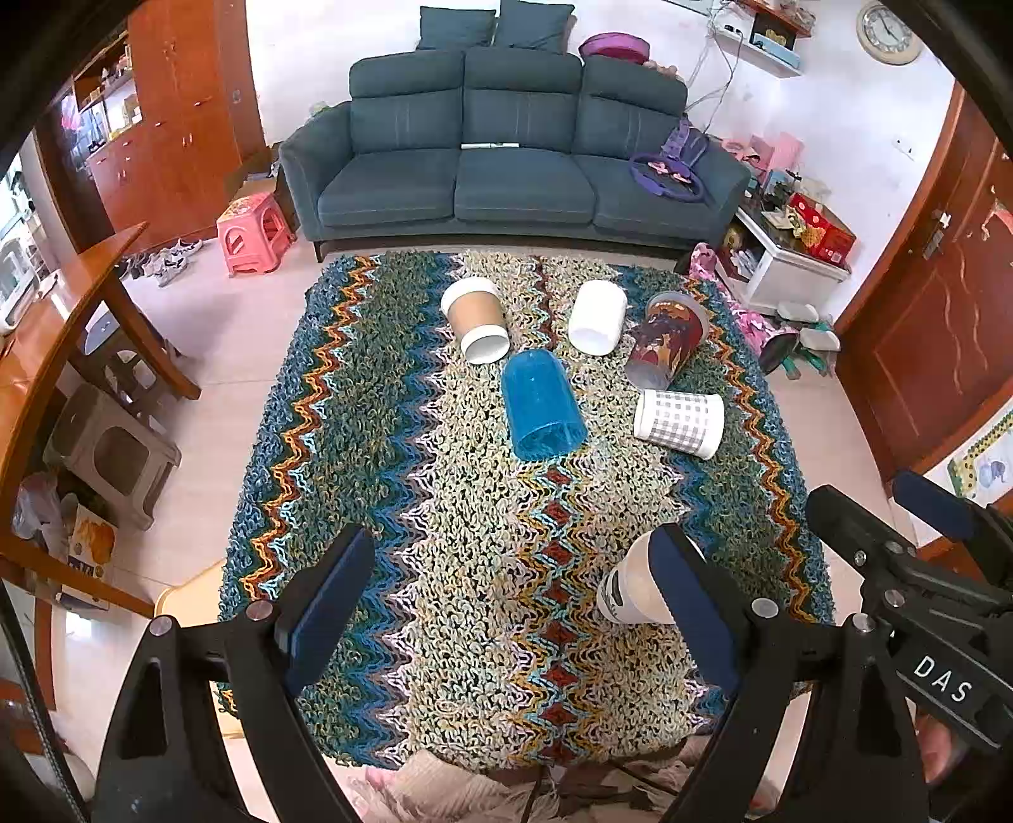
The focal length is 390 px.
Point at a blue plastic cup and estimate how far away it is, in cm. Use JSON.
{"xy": [543, 415], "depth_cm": 33.4}
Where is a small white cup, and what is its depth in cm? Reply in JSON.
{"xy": [596, 318], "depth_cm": 42.2}
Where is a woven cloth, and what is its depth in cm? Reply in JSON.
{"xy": [476, 653], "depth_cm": 27.5}
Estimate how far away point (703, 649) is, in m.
0.072
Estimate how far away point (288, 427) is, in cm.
37.3
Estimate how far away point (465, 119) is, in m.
1.443
